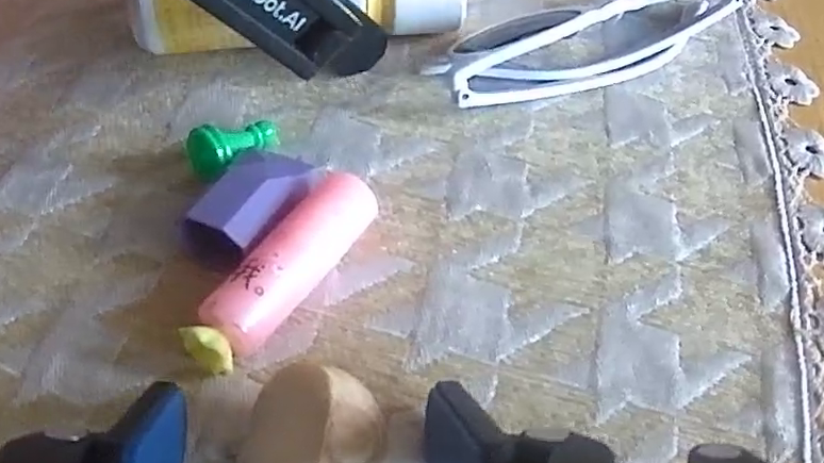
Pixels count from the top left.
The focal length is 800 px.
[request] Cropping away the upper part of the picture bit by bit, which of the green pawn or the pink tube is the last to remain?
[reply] The pink tube
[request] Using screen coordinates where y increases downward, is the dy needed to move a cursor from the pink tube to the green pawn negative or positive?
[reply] Negative
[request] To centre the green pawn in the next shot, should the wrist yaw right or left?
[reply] Left
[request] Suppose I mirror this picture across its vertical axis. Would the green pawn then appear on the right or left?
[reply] Right
